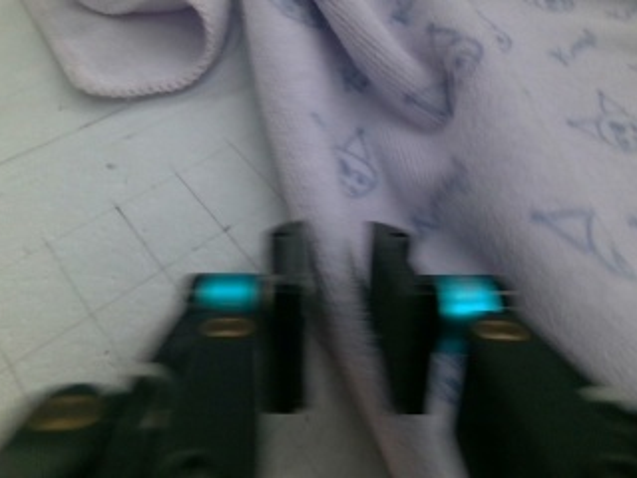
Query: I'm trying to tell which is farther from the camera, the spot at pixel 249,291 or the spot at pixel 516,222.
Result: The spot at pixel 516,222
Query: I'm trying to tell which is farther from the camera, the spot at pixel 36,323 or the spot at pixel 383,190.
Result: The spot at pixel 383,190
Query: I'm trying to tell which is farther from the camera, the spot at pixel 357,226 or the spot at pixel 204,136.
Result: The spot at pixel 204,136
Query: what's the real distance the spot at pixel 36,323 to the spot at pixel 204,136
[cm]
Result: 7.1 cm
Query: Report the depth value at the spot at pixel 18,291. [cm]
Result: 10.2 cm
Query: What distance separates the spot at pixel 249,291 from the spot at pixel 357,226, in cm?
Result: 4.0 cm
